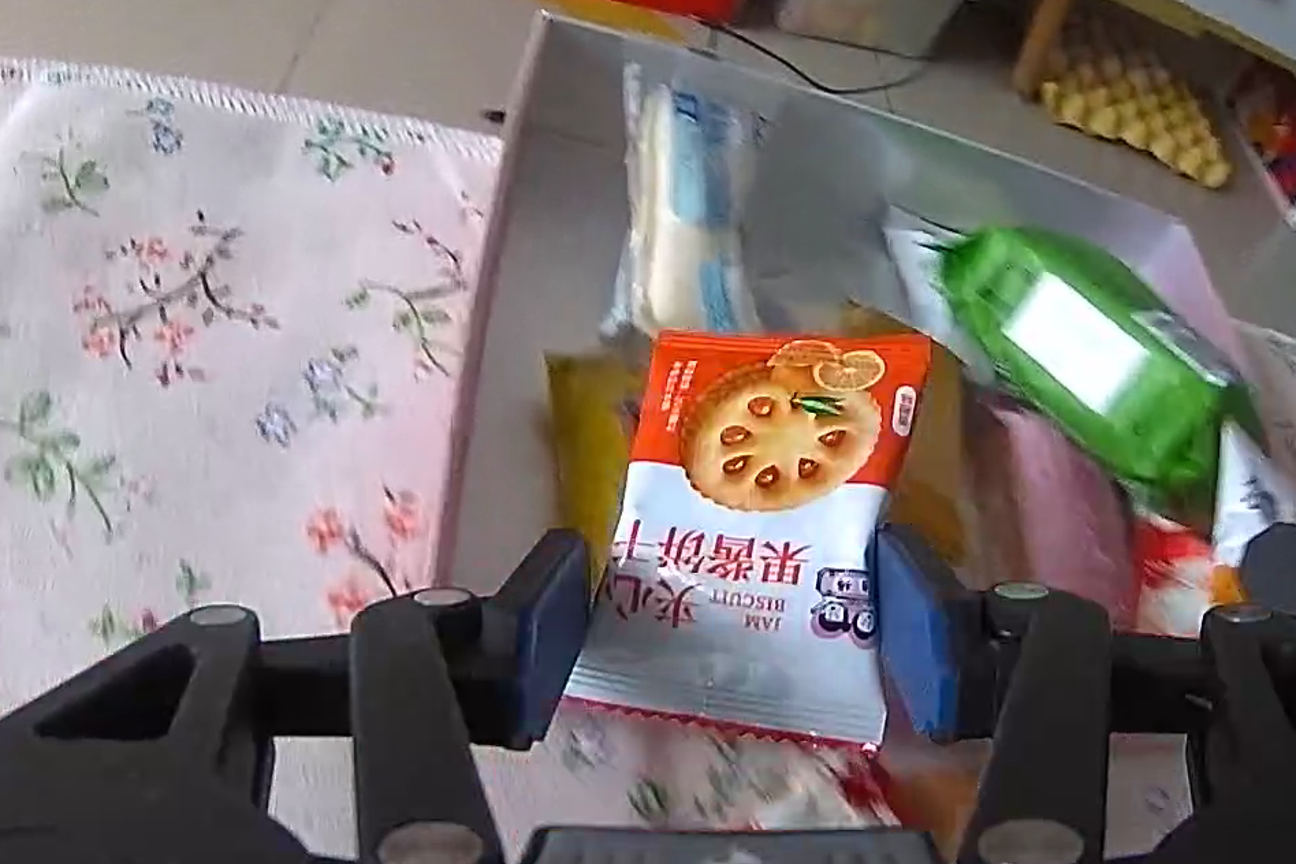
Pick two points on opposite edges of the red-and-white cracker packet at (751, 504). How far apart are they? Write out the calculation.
Real size ≈ 5.9 cm
Edges: (723, 723), (773, 338)
Apparent size = √((773 - 723)² + (723 - 338)²) = 388 px
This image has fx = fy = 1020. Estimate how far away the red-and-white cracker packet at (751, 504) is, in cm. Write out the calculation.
Distance from the camera = focal length × real size / apparent size = 1020 × 5.9 / 388 = 15.5 cm
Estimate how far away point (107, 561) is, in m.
0.185
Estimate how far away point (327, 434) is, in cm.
22.7
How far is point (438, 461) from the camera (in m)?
0.234
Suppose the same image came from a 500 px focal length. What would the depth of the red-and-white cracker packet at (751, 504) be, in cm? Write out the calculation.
Distance from the camera = focal length × real size / apparent size = 500 × 5.9 / 388 = 7.6 cm
